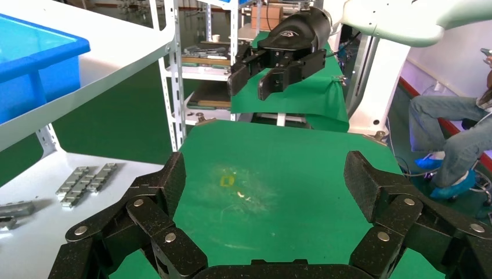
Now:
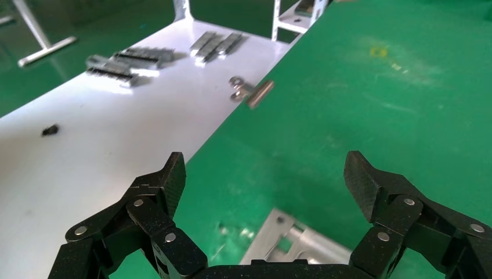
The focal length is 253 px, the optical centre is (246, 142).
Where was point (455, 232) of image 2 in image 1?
on the gripper
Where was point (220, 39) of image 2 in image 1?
[92, 173]
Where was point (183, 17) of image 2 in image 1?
[54, 150]
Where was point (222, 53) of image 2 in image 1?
[94, 190]
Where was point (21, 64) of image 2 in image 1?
out of view
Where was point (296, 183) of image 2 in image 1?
out of view
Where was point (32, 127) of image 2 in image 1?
out of view
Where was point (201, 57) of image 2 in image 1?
[68, 202]
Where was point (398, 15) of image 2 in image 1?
[247, 135]
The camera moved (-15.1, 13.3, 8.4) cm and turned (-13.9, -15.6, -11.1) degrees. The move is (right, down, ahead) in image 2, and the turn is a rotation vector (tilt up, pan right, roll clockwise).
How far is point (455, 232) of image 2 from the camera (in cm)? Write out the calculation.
In image 1: it moves with the camera, so can't triangulate
Estimated depth ≈ 9.2 cm
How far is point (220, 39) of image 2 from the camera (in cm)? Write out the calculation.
In image 1: (92, 173)
Lens distortion: small
Without the rotation = (92, 173) rotated by (13.9, 15.6, 11.1) degrees = (176, 90)
Parallax in y = 90 - 39 = 51 px
Pixels from centre = 90 - 142 = -52 px
Depth = (focal length × move down - pixels from centre × move ahead) / parallax = (253 × 13.3 - (-52) × 8.4) / 51 = (3364.9 - (-436.8)) / 51 = 3801.7 / 51 = 74.5 cm
